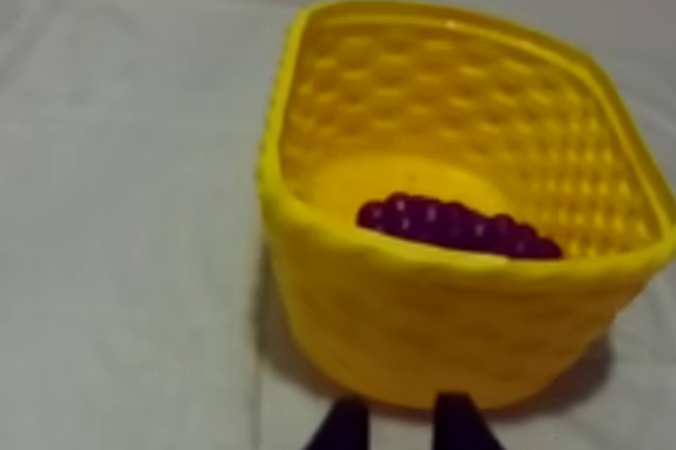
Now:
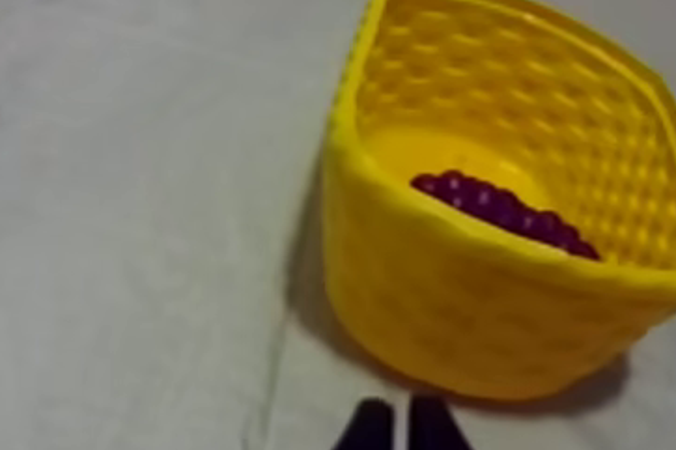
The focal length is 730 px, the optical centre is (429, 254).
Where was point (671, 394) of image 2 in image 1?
[659, 371]
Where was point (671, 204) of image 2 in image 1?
[621, 184]
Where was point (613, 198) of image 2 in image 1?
[566, 188]
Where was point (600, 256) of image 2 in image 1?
[560, 249]
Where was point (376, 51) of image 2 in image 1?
[303, 89]
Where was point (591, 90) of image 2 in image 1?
[527, 84]
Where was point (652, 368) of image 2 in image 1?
[636, 348]
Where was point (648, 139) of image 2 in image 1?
[590, 122]
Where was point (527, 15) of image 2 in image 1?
[449, 22]
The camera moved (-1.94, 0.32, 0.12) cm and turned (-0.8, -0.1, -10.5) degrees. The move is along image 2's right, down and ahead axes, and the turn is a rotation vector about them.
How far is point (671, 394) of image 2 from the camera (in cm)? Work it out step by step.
In image 1: (659, 371)
Lens distortion: too large to triangulate
Depth: about 36.5 cm
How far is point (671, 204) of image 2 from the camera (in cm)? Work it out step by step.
In image 1: (621, 184)
Lens distortion: too large to triangulate
Depth: about 33.7 cm
